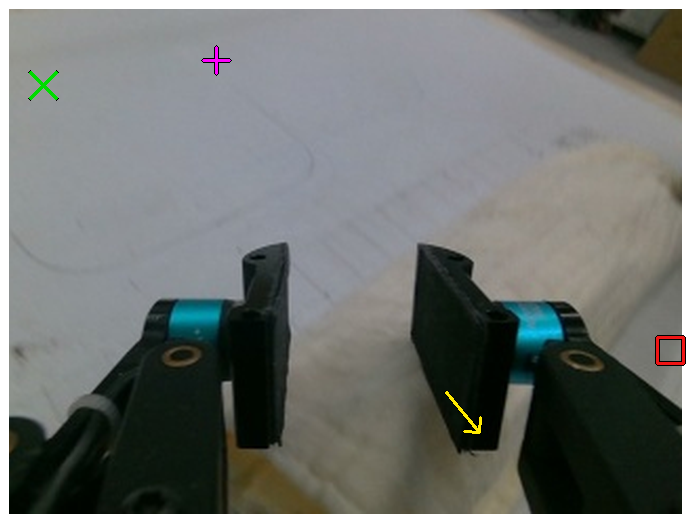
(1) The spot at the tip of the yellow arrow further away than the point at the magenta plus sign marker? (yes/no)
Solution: no
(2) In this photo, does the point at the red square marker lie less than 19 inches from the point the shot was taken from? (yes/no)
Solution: yes
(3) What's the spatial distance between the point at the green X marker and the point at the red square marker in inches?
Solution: about 13.1 inches
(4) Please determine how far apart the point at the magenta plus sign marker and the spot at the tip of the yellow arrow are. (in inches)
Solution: about 11.3 inches
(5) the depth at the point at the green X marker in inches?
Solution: about 9.1 inches
